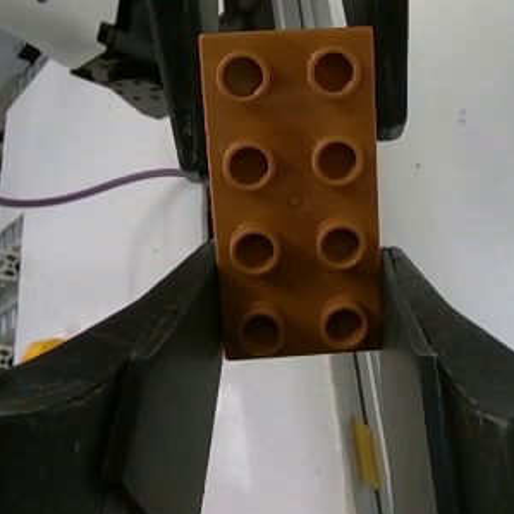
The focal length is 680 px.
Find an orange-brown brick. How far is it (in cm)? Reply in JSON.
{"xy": [289, 95], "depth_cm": 12.2}
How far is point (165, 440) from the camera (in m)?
0.09
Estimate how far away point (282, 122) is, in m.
0.12
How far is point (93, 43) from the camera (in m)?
0.42
